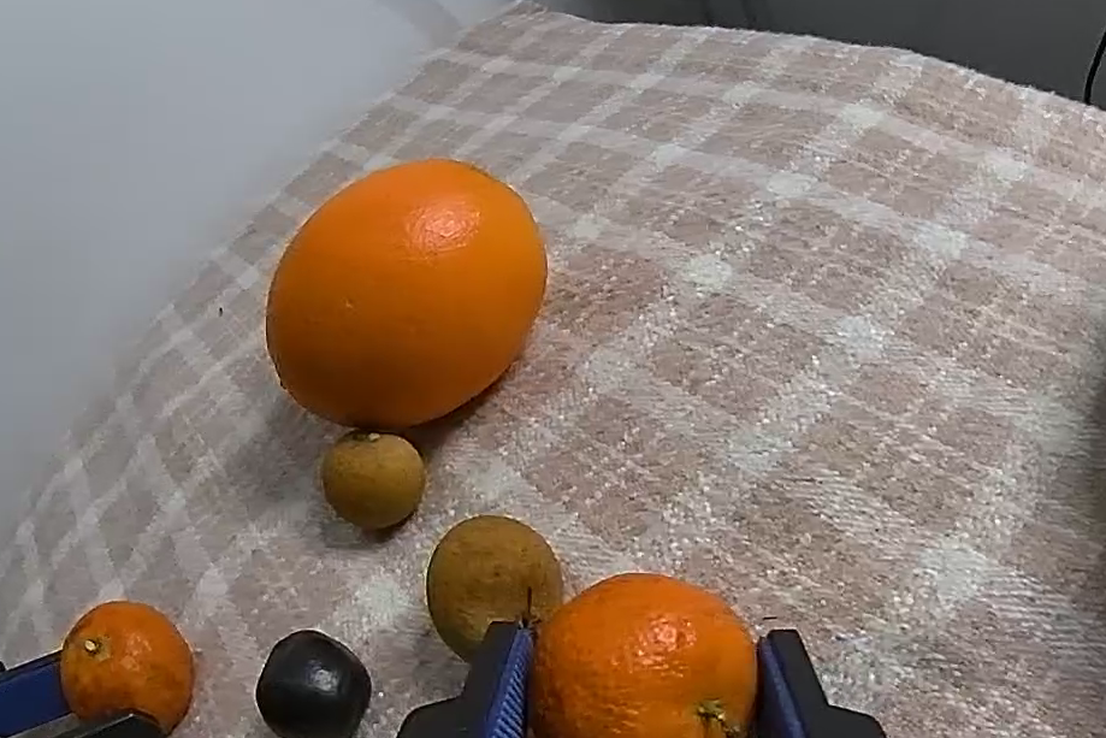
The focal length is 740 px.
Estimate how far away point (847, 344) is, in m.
0.161
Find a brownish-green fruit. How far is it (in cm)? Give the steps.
Position in the image: (492, 566)
Edges: (429, 607), (549, 546)
Size in the image = √((549 - 429)² + (607 - 546)²) = 135 px
True size ≈ 2.5 cm
Depth = focal length · true size / size in the image = 740 · 2.5 / 135 = 13.7 cm
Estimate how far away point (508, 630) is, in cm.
11.3
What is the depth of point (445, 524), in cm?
17.2
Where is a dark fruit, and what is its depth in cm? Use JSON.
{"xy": [312, 691], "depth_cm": 13.6}
